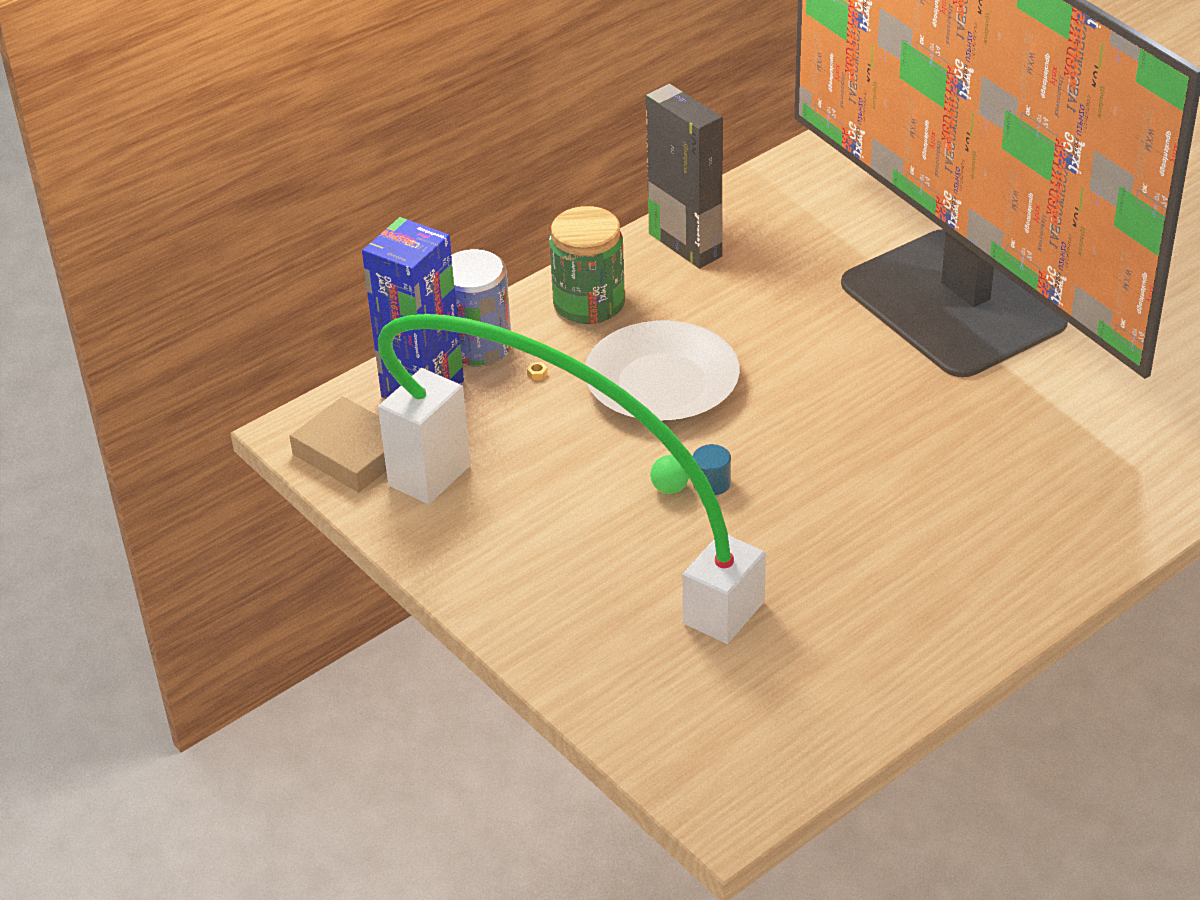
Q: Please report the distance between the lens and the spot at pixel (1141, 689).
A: Approximately 3.10 m
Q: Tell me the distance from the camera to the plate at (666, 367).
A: Approximately 2.39 m
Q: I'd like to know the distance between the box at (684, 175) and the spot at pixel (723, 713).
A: Approximately 0.70 m
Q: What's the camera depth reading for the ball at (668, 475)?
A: Approximately 2.22 m
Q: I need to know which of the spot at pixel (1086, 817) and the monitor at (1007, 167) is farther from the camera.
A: The spot at pixel (1086, 817)
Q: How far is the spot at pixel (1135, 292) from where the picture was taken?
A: Approximately 2.17 m
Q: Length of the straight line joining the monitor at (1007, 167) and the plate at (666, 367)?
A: Approximately 0.42 m
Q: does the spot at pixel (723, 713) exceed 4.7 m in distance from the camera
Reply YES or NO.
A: NO
